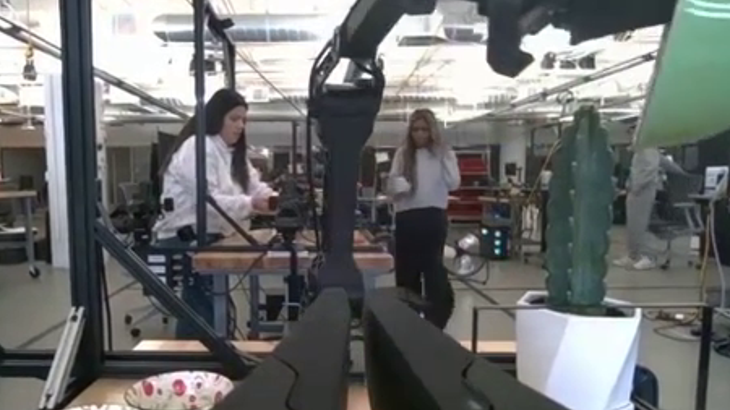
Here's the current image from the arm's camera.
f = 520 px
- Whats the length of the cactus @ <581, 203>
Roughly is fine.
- Roughly 218 mm.
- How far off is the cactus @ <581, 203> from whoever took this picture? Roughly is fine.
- Roughly 560 mm.
